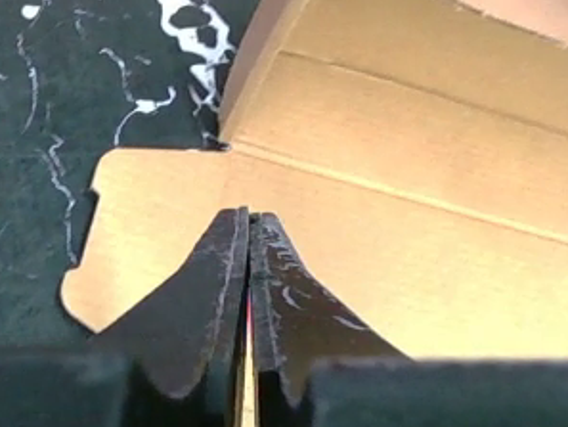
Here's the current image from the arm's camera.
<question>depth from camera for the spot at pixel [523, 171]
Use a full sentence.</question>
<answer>The scene depth at the spot at pixel [523, 171] is 0.319 m.</answer>
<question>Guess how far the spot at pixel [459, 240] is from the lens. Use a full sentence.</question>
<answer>The spot at pixel [459, 240] lies at roughly 0.302 m from the camera.</answer>
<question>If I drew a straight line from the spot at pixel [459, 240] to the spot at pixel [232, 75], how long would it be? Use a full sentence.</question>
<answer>The segment joining the spot at pixel [459, 240] and the spot at pixel [232, 75] has a length of 0.111 m.</answer>
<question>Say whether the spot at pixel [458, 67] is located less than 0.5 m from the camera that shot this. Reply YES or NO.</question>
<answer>YES</answer>
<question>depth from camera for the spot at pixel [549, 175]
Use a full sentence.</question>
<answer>From the look of it, the spot at pixel [549, 175] is 0.323 m from the camera.</answer>
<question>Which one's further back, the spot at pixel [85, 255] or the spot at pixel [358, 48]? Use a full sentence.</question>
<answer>Of the two, the spot at pixel [85, 255] and the spot at pixel [358, 48], the farther is the spot at pixel [358, 48].</answer>
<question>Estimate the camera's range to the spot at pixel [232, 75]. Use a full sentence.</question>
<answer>The depth of the spot at pixel [232, 75] is 0.279 m.</answer>
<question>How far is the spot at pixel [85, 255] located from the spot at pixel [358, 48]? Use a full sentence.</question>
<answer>Measured point to point, the spot at pixel [85, 255] and the spot at pixel [358, 48] are 0.132 m apart.</answer>
